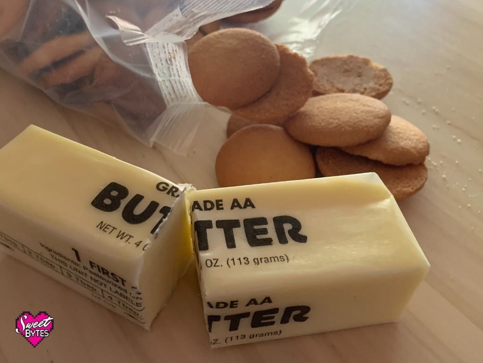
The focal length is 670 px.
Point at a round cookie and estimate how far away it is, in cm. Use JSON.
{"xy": [387, 173], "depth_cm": 21.8}
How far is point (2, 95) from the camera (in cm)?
24.2
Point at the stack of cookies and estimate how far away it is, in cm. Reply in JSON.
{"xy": [325, 133], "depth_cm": 21.2}
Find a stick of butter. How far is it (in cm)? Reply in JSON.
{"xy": [302, 258], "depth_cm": 17.1}
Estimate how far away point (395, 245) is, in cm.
17.4
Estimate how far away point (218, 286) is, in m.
0.165
